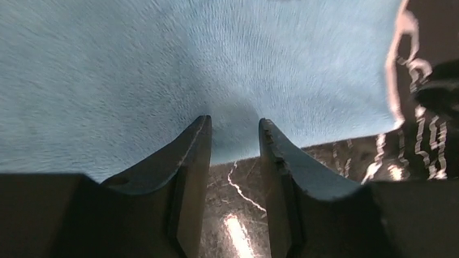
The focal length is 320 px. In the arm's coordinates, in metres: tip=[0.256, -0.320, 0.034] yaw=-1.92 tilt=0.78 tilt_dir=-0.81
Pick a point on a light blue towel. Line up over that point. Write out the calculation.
Light blue towel: at (141, 11)
Going straight down, the gripper lands at: (229, 124)
Error right in the image ≈ -0.039 m
Error up in the image ≈ 0.053 m
Image right, in the arm's axes = (cos(yaw), sin(yaw)) = (cos(-1.92), sin(-1.92)) = (-0.342, -0.940)
Image up, in the arm's axes = (-sin(yaw), cos(yaw)) = (0.940, -0.342)
Move = error right · image right + error up · image up = -0.039 · (-0.342, -0.940) + 0.053 · (0.940, -0.342) = (0.063, 0.019) m
Goal = tip + move = (0.256, -0.320) + (0.063, 0.019) = (0.319, -0.301) m
Distance to move = √(0.063² + 0.019²) = 0.066 m
Lined up to begin with (within 0.02 m)? 0.066 ≥ 0.02, so no
